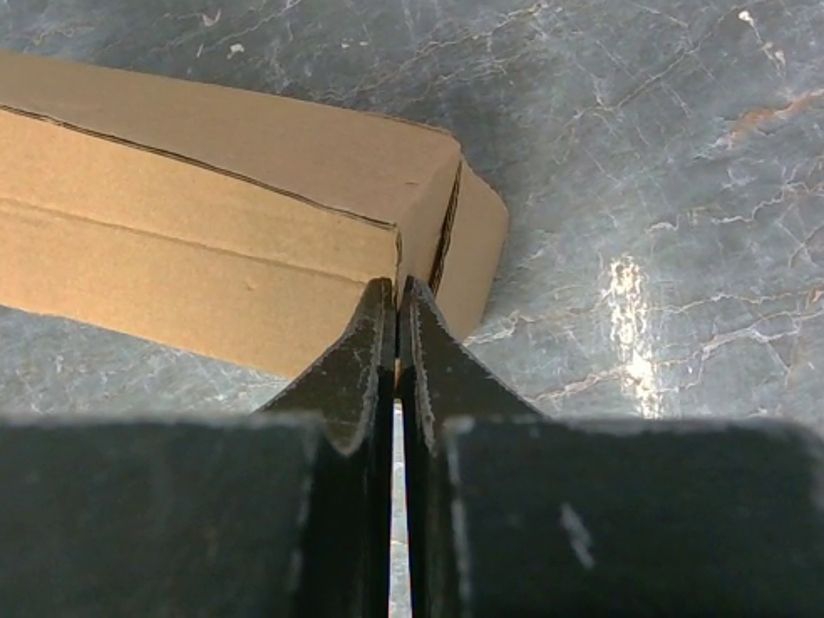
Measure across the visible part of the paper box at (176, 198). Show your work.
True span: about 7.5 cm
Edges: (150, 336), (198, 85)
Span in pixels = sqrt((198 - 150)^2 + (336 - 85)^2) = 256 px
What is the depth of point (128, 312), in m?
0.177
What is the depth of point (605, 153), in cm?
32.9
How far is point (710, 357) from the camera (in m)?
0.318
